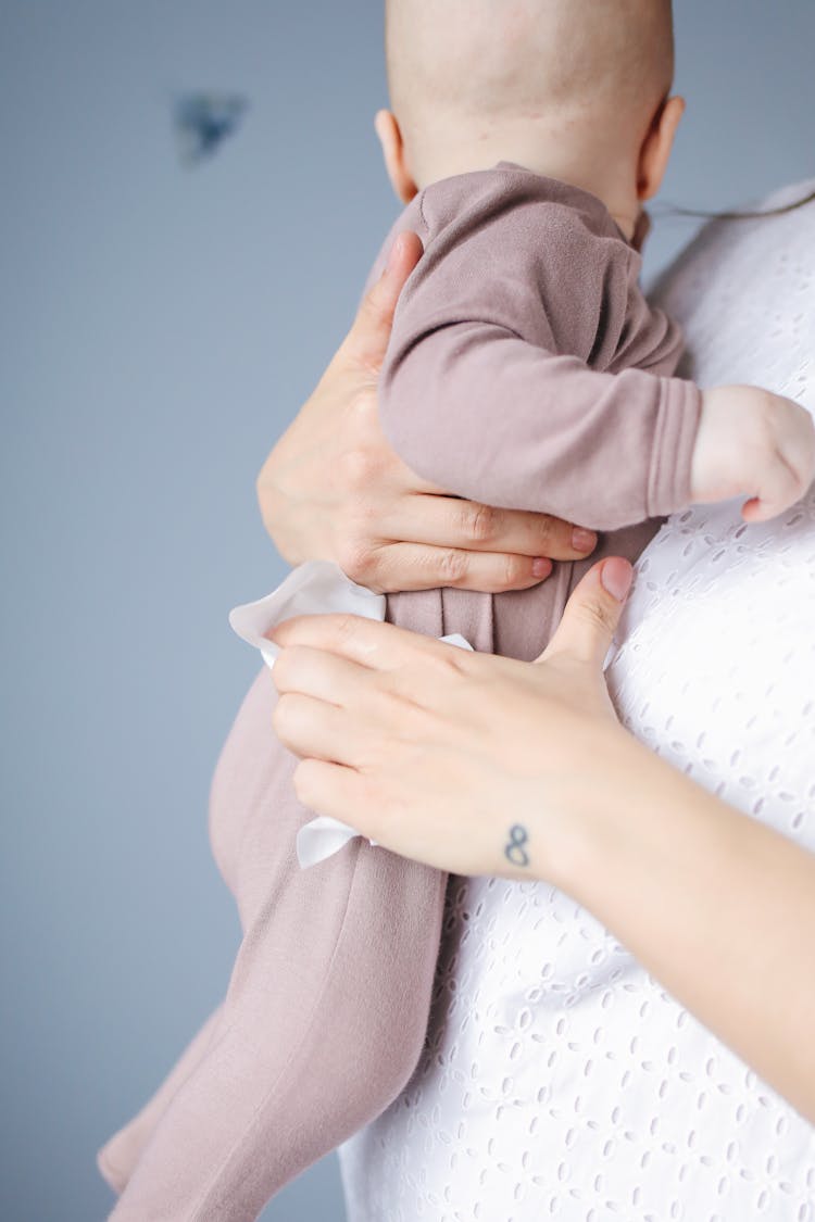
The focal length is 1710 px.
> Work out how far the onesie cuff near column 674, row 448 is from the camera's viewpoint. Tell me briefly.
Estimated at 662 mm.
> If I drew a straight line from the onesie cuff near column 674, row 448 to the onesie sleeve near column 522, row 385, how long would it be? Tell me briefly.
65 mm or so.
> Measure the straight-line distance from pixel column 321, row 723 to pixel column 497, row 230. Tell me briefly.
Roughly 225 mm.
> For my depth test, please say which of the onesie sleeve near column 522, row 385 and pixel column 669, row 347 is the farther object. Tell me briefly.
The farther one is pixel column 669, row 347.
